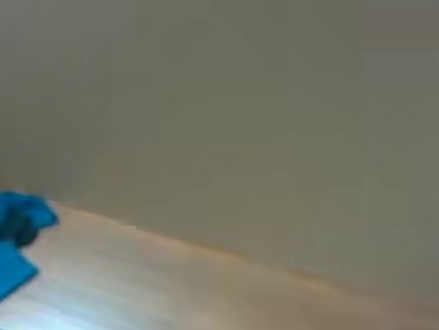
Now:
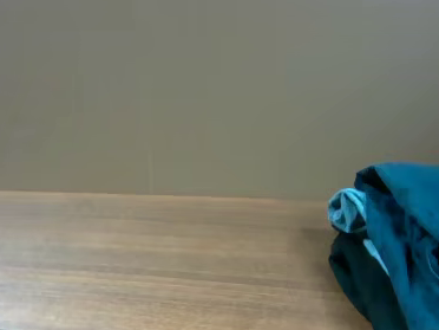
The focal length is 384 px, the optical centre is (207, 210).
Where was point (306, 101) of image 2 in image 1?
[434, 236]
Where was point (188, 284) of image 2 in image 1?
out of view
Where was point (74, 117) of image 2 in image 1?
[198, 191]
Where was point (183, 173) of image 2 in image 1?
[292, 257]
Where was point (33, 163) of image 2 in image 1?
[158, 214]
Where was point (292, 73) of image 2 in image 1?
[425, 210]
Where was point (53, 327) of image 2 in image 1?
out of view
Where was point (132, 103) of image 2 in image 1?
[253, 193]
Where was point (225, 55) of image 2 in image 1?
[356, 178]
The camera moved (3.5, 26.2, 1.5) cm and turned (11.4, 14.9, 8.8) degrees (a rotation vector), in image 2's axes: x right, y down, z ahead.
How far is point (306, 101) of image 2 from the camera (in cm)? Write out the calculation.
In image 1: (434, 236)
Lens distortion: small
Corrected for the turn = (434, 236) rotated by (-11.4, -14.9, -8.8) degrees = (325, 282)
Disparity in y = 282 - 101 = 181 px
Pixels from centre = 282 - 210 = 72 px
Depth = (focal length * move down - pixels from centre * move ahead) / disparity = (384 * 26.2 - 72 * 1.5) / 181 = (10060.8 - 108) / 181 = 9952.8 / 181 = 55.0 cm
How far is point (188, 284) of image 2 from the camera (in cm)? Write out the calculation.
In image 1: out of view, so can't triangulate
Depth by eye ≈ 42.8 cm
